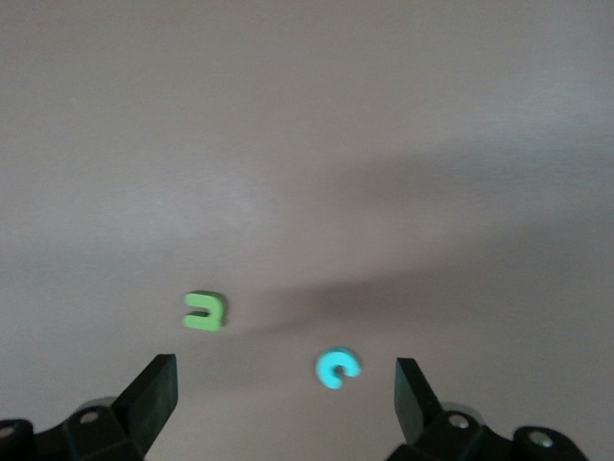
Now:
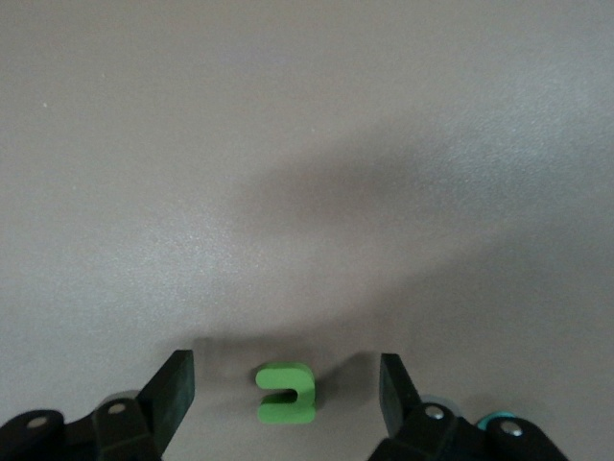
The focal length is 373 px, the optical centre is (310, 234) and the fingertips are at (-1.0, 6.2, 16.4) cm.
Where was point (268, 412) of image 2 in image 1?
[191, 320]
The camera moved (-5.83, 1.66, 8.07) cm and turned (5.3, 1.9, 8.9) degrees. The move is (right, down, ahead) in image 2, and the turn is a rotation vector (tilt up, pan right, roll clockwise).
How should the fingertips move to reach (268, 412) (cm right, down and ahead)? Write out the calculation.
Same point in image 1: (191, 320)
Lens distortion: small
Corrected for the turn = (191, 320) rotated by (-5.3, -1.9, -8.9) degrees = (192, 378)
Parallax in x = 192 - 268 = -76 px
Pixels from centre = 192 - 310 = -118 px
Depth = (focal length × move right - pixels from centre × move ahead) / parallax = (373 × (-5.83) - (-118) × 8.07) / (-76) = (-2174.59 - (-952.26)) / (-76) = -1222.33 / (-76) = 16.1 cm
Right of the camera = (x - centre x) × depth / focal length = (268 - 310) × 16.1 / 373 = -1.8 cm
Down from the camera = (y - centre y) × depth / focal length = (412 - 234) × 16.1 / 373 = 7.7 cm
Offset = (right, down, depth) - fingertips = (-1.8, 7.7, 16.1) - (-1.0, 6.2, 16.4) = (-0.8, 1.5, -0.3) cm
If I closed now, would that point be between the fingertips? maybe
